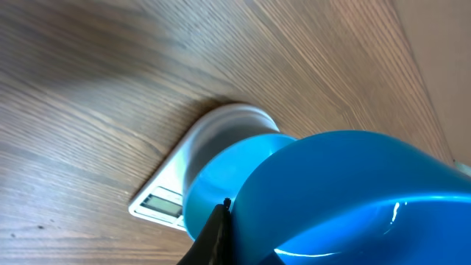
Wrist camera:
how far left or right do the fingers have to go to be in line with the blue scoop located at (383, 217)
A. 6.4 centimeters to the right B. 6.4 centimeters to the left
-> A
